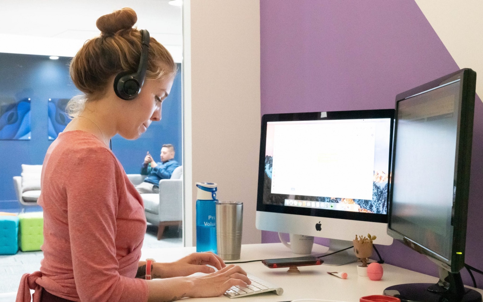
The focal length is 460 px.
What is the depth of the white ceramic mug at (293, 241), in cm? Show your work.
Endpoints: (278, 236), (313, 241)
True size ≈ 12.4 cm
Size in pixels = √((313 − 278)² + (241 − 236)²) = 35 px
Distance = focal length × true size / size in pixels = 460 × 12.4 / 35 = 163.0 cm
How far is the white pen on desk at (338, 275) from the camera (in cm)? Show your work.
Endpoints: (327, 273), (347, 276)
True size ≈ 5.8 cm
Size in pixels = √((347 − 327)² + (276 − 273)²) = 20 px
Distance = focal length × true size / size in pixels = 460 × 5.8 / 20 = 133.4 cm
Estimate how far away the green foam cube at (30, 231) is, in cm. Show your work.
Endpoints: (30, 212), (32, 251)
True size ≈ 31.6 cm
Size in pixels = √((32 − 30)² + (251 − 212)²) = 39 px
Distance = focal length × true size / size in pixels = 460 × 31.6 / 39 = 372.7 cm
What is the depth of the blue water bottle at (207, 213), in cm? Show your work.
Endpoints: (206, 182), (206, 251)
True size ≈ 23.8 cm
Size in pixels = 251 − 182 = 69 px
Distance = focal length × true size / size in pixels = 460 × 23.8 / 69 = 158.7 cm
